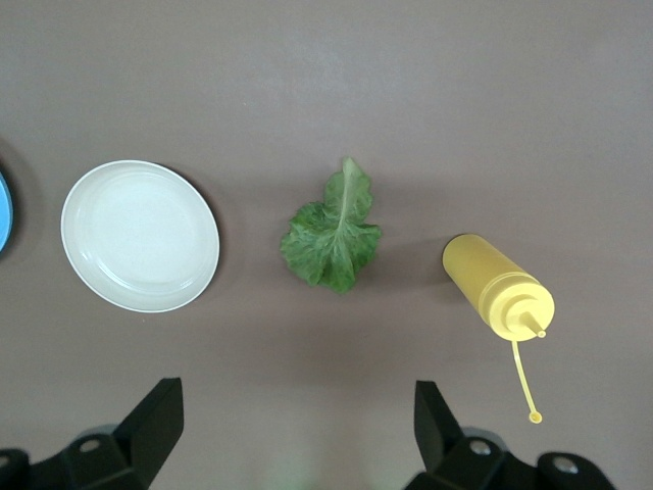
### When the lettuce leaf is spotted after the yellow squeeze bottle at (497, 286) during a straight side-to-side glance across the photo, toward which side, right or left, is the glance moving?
left

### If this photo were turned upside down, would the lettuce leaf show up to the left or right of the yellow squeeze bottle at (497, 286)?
right

